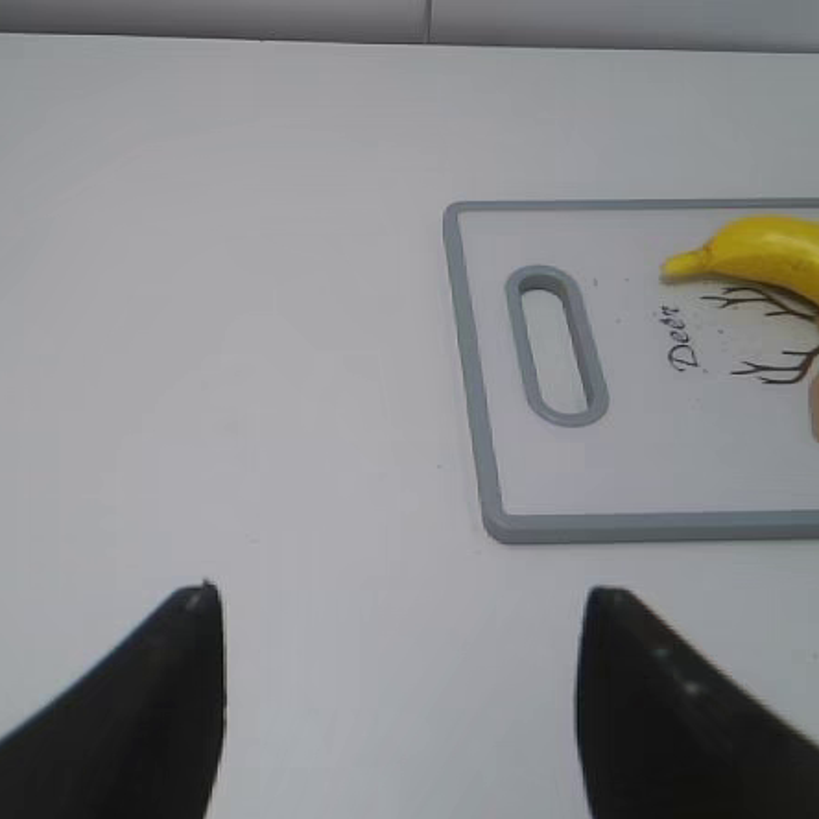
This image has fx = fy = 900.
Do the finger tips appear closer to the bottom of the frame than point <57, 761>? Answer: No.
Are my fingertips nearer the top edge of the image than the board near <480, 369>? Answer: No.
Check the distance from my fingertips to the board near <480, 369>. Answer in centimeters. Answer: From the end effector fingertips to the board near <480, 369> it is 33.2 cm.
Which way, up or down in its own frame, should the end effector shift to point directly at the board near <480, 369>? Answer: To aim directly at the board near <480, 369>, the end effector must shift, in its own frame, down.
